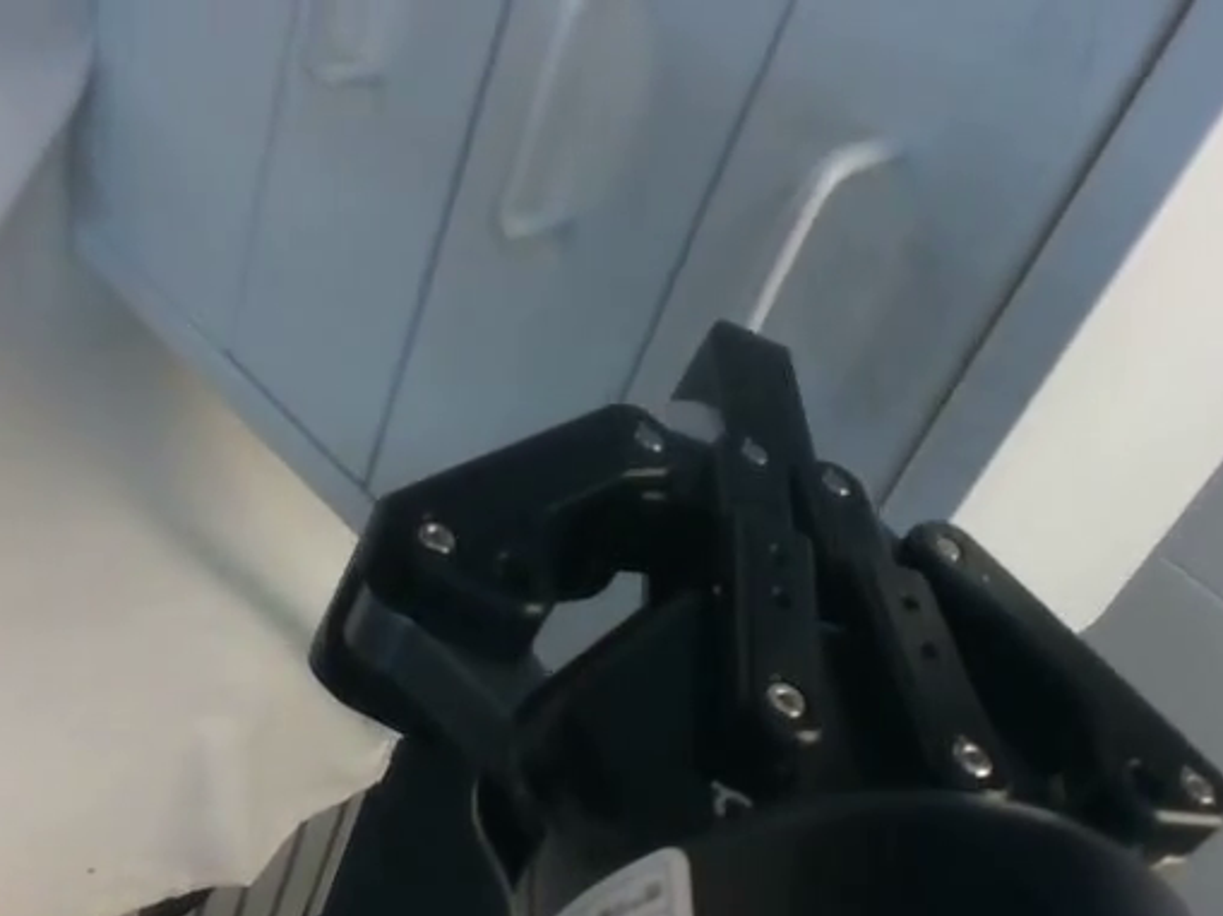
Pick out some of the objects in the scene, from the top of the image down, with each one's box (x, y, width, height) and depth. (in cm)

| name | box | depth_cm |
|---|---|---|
| grey cabinet | [231, 0, 274, 476] | 41.1 |
| grey cabinet | [370, 0, 416, 493] | 35.6 |
| grey cabinet | [632, 0, 553, 493] | 31.0 |
| grey cabinet | [77, 0, 219, 346] | 48.5 |

